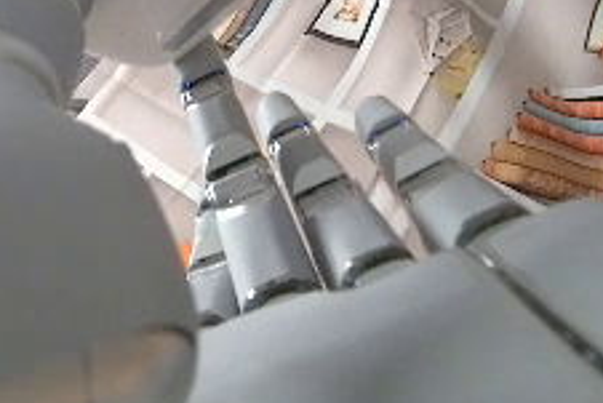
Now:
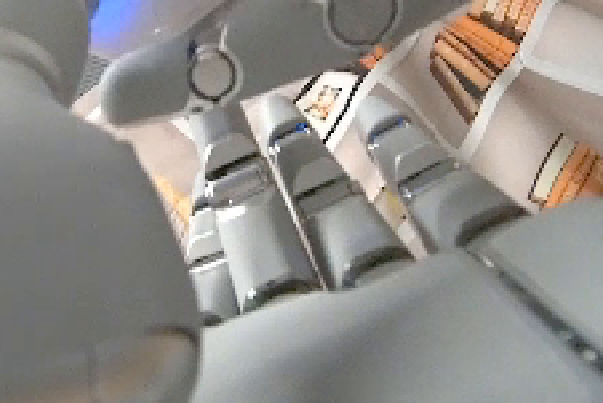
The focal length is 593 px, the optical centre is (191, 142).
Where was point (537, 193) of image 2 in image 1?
[592, 42]
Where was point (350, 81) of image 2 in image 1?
out of view
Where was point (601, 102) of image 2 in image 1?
out of view
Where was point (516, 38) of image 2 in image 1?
out of view
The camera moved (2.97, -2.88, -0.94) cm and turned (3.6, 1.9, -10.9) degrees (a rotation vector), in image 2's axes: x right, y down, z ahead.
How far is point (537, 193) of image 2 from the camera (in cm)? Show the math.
In image 1: (592, 42)
Lens distortion: small, but non-square pixels can throw off triangulation
Depth ≈ 64.2 cm
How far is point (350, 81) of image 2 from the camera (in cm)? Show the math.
In image 1: out of view, so can't triangulate
Depth ≈ 76.4 cm
